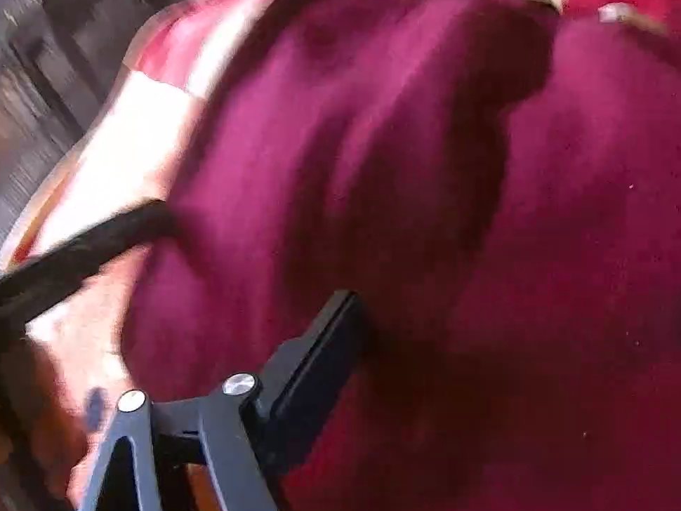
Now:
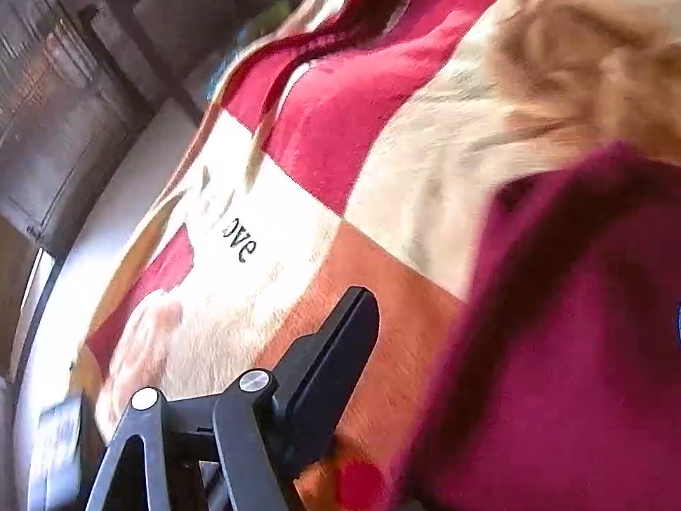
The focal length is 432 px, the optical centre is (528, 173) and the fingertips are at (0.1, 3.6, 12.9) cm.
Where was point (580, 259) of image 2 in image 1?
[286, 28]
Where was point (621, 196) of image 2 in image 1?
out of view
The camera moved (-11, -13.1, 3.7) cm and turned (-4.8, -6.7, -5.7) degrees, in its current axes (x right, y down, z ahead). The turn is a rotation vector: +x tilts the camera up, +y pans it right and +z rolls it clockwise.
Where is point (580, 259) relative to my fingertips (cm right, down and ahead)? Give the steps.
Match in image 1: (286, 28)
Lens distortion: too large to triangulate
Depth ~ 15.4 cm
Right of the camera = (x - centre x) * depth / focal length = (580 - 528) * 15.4 / 432 = 1.9 cm
Down from the camera = (y - centre y) * depth / focal length = (259 - 173) * 15.4 / 432 = 3.1 cm
From the fingertips = (right, down, depth) - fingertips = (1.9, 3.1, 15.4) - (0.1, 3.6, 12.9) = (1.8, -0.5, 2.5) cm
Would closing now pinch that exact spot? no
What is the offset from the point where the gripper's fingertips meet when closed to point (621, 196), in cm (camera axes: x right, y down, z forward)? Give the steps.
Match in image 1: out of view, so can't triangulate
Depth ~ 15.9 cm
Right of the camera = (x - centre x) * depth / focal length = (621 - 528) * 15.9 / 432 = 3.4 cm
Down from the camera = (y - centre y) * depth / focal length = (196 - 173) * 15.9 / 432 = 0.8 cm
From the fingertips = (right, down, depth) - fingertips = (3.4, 0.8, 15.9) - (0.1, 3.6, 12.9) = (3.3, -2.8, 3.0) cm
Would closing now pinch that exact spot? no
